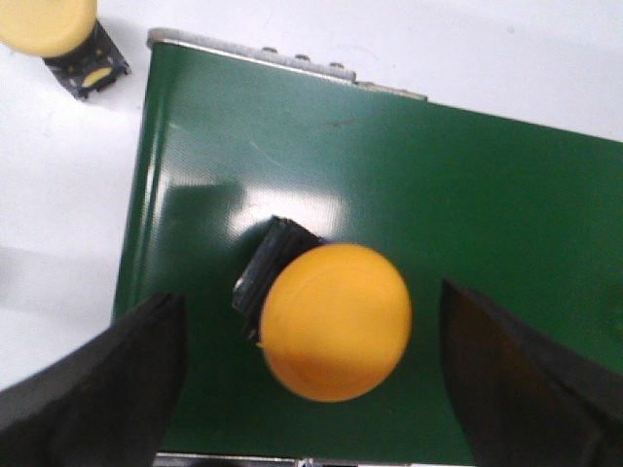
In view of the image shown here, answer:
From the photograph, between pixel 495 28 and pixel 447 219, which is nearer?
pixel 447 219

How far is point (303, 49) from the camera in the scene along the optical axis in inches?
10.19

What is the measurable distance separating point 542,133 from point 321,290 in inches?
5.39

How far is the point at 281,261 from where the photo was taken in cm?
16.6

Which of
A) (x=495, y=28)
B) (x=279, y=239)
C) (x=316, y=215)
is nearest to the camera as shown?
(x=279, y=239)

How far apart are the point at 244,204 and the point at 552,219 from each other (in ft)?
0.446

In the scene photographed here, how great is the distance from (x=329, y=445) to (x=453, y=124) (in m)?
0.142

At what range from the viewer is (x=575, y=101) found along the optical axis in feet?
0.960

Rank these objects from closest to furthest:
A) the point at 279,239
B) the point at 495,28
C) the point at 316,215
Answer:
the point at 279,239 < the point at 316,215 < the point at 495,28

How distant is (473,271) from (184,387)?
0.420 ft

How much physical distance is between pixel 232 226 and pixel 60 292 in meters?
0.112

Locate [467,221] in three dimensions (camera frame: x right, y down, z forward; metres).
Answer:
(0.067, 0.004, 0.206)

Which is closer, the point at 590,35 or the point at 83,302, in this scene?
the point at 83,302

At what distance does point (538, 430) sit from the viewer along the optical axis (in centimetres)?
7.7

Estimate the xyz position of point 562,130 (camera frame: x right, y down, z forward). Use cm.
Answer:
(11.0, -3.6, 21.2)

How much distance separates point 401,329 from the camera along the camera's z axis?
0.139m

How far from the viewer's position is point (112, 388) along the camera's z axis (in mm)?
80

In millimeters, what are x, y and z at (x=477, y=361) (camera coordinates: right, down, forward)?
(35, 32, 101)

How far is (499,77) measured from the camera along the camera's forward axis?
282 mm

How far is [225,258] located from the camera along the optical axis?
187mm

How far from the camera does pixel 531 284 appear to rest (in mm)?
213

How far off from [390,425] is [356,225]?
85 millimetres

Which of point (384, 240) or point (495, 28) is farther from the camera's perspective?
point (495, 28)
